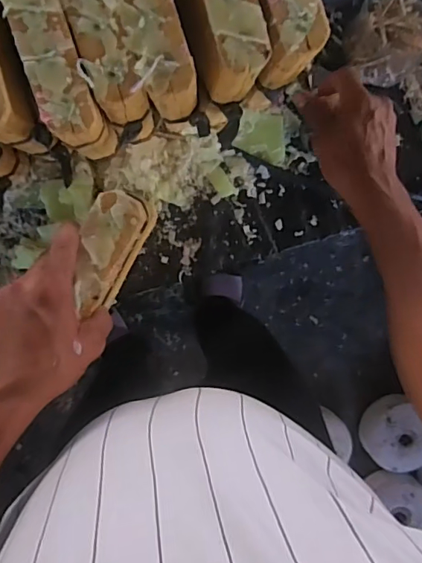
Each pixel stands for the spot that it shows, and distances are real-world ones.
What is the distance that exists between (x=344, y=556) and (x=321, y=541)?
13 mm

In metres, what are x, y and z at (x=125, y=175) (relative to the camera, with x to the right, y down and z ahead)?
(-0.107, -0.134, 0.609)

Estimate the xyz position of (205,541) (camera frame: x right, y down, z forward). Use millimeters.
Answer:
(-3, 128, 241)

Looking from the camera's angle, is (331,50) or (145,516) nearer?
(145,516)

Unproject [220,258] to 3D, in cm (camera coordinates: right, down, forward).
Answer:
(1.3, -3.1, 64.4)

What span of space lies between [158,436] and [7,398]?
0.119m

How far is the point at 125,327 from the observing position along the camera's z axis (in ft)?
4.721

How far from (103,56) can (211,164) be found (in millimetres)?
247

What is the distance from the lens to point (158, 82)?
41.4cm

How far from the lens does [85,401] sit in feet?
4.458

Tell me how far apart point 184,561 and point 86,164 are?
1.598ft

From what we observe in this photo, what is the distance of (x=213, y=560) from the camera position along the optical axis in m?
0.228

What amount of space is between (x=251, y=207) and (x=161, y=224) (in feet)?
0.399

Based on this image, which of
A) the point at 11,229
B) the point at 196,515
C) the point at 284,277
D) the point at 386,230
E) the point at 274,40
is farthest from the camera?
the point at 284,277

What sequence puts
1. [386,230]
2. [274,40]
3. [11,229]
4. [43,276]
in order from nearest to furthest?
[43,276] → [274,40] → [386,230] → [11,229]

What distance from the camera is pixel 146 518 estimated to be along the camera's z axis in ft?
0.864

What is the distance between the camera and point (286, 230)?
650mm

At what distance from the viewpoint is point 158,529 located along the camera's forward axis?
25.4 centimetres

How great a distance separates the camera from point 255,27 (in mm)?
412

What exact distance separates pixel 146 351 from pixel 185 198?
0.890m

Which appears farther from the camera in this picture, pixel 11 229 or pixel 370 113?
pixel 11 229

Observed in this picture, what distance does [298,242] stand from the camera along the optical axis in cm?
65.1

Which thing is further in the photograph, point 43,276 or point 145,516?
point 43,276
